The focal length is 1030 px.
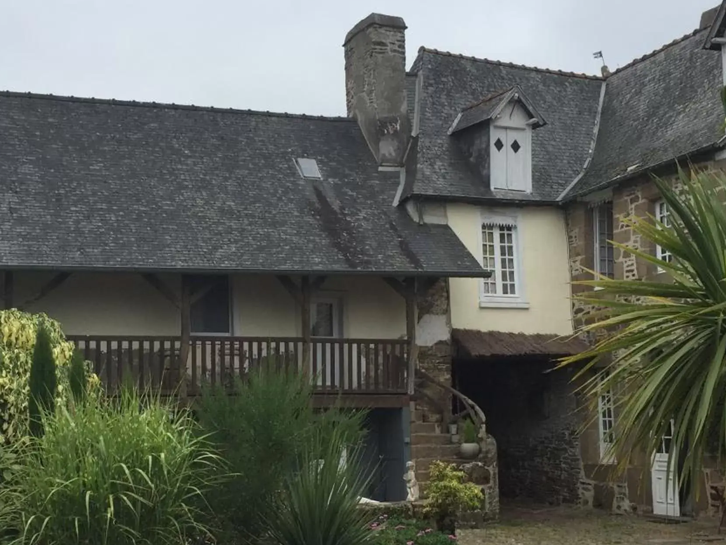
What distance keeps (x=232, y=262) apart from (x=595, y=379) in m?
10.9

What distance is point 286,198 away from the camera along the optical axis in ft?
59.7

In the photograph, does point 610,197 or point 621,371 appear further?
point 610,197

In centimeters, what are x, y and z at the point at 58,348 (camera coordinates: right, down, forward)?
(-381, 94, 1260)

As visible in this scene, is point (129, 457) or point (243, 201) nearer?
point (129, 457)

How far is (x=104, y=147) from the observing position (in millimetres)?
18117

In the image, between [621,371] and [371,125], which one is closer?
[621,371]

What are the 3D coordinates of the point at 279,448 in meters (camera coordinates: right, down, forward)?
(-0.60, 1.27, 7.37)

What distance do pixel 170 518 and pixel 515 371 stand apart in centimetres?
1482

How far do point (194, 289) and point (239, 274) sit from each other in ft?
2.76

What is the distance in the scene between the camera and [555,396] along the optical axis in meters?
19.7

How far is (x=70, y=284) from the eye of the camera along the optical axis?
625 inches

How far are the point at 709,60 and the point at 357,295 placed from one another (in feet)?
23.3

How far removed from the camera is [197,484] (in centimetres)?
699

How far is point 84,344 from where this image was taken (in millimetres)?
15105

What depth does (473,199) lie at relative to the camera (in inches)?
739

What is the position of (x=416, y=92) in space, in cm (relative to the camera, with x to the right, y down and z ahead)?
(100, -344, 2021)

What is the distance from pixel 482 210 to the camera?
62.4ft

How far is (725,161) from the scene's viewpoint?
16000 mm

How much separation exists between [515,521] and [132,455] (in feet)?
38.1

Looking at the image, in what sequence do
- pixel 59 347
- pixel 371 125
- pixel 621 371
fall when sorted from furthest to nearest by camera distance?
pixel 371 125
pixel 59 347
pixel 621 371

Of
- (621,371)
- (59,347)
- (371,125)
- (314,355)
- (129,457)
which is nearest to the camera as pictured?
(621,371)

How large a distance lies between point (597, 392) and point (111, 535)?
3164 mm
